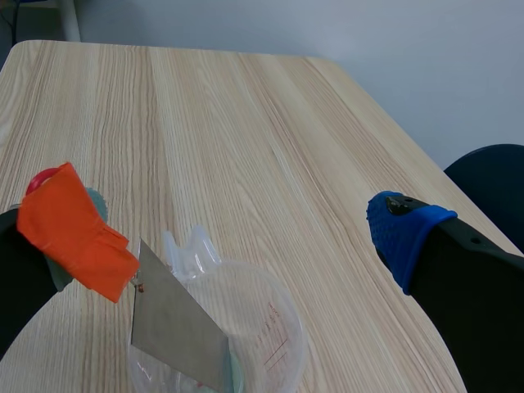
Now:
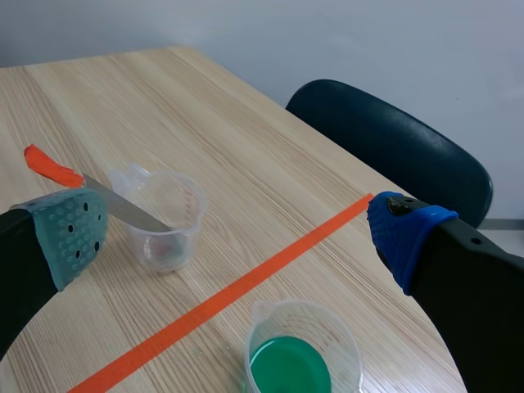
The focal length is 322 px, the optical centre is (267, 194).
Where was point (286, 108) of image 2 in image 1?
[445, 171]
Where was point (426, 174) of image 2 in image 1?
out of view
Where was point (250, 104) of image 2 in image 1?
[395, 153]
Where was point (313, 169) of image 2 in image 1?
hidden
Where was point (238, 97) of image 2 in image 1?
[380, 139]
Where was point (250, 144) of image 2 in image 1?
hidden
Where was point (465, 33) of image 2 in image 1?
out of view
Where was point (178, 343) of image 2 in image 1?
out of view
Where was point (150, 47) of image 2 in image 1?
[287, 53]
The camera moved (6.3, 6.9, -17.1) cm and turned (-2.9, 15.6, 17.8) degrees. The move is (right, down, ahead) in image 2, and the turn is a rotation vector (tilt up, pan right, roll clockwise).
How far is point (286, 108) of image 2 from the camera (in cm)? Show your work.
In image 1: (445, 171)
Lens distortion: small
Without the rotation = (445, 171) rotated by (2.9, -15.6, -17.8) degrees = (329, 122)
Disparity in x = 329 − 286 = 43 px
Pixels from centre = 329 − 267 = 62 px
Depth = (focal length × move right − pixels from centre × move ahead) / disparity = (322 × 6.3 − 62 × (-17.1)) / 43 = (2028.6 − (-1060.2)) / 43 = 3088.8 / 43 = 71.8 cm
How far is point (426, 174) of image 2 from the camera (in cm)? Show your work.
In image 1: out of view, so can't triangulate
Depth ≈ 57.0 cm
